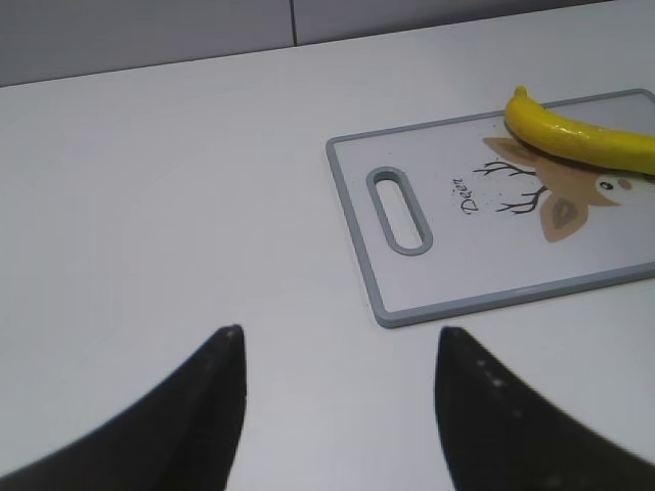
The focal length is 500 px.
estimated depth of the spot at pixel <156, 248> (cm) ... 44.5
distance from the spot at pixel <388, 436> to the spot at pixel <552, 466> (cm) ... 28.7
3D dist the spot at pixel <610, 321> to the spot at pixel <156, 248> (cm) ... 37.4
distance the spot at pixel <277, 122> to the spot at pixel <13, 459> (cm) ... 38.3
the spot at pixel <277, 122> camera range (cm) ... 55.7
farther item, the spot at pixel <610, 321> vs the spot at pixel <13, 459> ... spot at pixel <610, 321>
